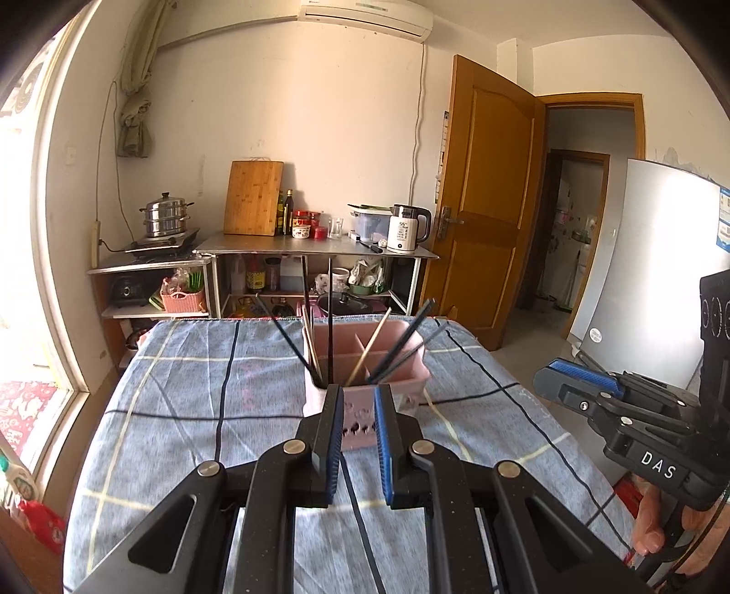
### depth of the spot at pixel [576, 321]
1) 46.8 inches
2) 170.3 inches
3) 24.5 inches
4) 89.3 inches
4) 89.3 inches

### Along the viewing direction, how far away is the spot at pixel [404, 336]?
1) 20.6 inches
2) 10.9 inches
2) 10.9 inches

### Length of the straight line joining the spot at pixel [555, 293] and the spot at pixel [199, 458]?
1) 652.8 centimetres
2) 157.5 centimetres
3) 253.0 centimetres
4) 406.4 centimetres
4) 406.4 centimetres

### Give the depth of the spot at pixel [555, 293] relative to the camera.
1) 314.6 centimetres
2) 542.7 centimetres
1) 314.6 centimetres

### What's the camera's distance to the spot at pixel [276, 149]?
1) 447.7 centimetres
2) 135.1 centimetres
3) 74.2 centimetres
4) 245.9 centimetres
2) 135.1 centimetres

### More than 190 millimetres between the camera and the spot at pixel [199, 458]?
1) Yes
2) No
1) Yes

